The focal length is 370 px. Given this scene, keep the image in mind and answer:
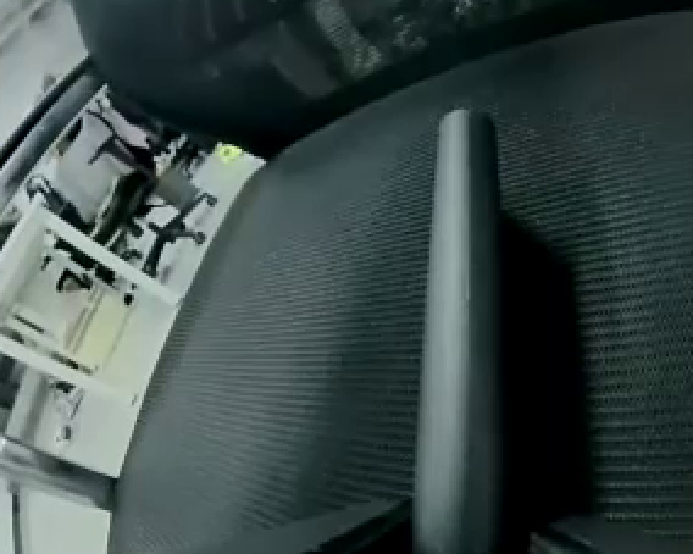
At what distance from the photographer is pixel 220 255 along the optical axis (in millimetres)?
359

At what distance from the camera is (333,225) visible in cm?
24.8

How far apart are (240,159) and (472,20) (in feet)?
8.579

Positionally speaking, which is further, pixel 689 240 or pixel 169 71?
pixel 169 71

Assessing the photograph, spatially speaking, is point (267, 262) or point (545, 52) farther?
point (267, 262)

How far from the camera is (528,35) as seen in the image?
22.1 cm

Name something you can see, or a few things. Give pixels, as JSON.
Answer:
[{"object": "black nozzle", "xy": [457, 352]}]

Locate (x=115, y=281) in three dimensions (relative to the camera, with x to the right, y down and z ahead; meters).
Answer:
(-1.906, 0.002, 3.038)

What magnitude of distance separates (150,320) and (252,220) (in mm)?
2080

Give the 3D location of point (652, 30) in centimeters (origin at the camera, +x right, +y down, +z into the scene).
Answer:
(17.0, -16.1, 15.8)

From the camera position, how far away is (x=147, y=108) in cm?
35.0

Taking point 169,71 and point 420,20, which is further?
point 169,71

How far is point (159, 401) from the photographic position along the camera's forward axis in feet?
0.986

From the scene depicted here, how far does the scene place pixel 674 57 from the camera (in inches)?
5.39

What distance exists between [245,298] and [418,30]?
0.752ft

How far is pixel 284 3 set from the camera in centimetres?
25.5

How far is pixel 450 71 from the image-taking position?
0.271 m

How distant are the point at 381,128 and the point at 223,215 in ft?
6.755
